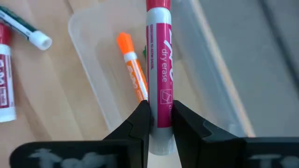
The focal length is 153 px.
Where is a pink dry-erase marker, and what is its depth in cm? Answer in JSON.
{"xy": [159, 70], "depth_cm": 9.5}
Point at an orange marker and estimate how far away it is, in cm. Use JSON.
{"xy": [132, 70], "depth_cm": 19.5}
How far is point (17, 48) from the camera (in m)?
0.196
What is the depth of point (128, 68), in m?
0.198
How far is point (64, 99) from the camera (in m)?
0.199
